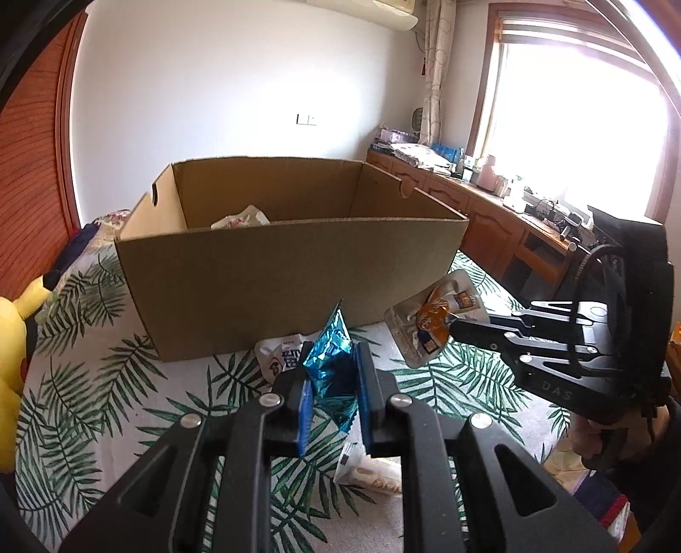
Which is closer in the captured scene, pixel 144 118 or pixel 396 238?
pixel 396 238

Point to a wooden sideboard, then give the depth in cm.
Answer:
(502, 221), 111.5 cm

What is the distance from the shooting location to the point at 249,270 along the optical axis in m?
0.17

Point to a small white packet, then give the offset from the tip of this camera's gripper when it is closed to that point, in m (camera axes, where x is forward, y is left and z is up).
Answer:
[368, 470], offset (0.006, -0.020, -0.087)

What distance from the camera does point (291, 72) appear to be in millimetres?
1425

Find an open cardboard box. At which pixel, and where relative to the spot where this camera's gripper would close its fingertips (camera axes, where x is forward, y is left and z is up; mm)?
(290, 272), offset (51, 34, 42)

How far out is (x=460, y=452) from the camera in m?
0.06

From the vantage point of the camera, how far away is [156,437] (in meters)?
0.13

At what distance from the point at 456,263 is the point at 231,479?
1.486 ft

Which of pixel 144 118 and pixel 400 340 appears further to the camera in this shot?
pixel 144 118

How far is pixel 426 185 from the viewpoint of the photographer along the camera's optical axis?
61.68 inches

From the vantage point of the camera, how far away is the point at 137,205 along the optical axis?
0.508 feet

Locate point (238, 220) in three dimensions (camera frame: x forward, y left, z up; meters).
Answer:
(0.336, 0.139, 0.086)

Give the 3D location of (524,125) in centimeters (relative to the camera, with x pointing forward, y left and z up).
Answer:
(121.3, -127.9, 108.4)

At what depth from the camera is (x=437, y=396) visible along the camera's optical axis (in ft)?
0.68

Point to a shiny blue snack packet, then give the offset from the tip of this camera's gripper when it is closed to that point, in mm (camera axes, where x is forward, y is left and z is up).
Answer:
(330, 362), offset (-28, 3, 3)

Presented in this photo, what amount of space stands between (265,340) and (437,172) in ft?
5.48

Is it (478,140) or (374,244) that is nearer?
(374,244)

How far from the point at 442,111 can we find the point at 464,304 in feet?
7.02

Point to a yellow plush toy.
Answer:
[11, 328]

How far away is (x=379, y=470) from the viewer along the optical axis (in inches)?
5.39

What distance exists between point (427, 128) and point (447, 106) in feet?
0.93
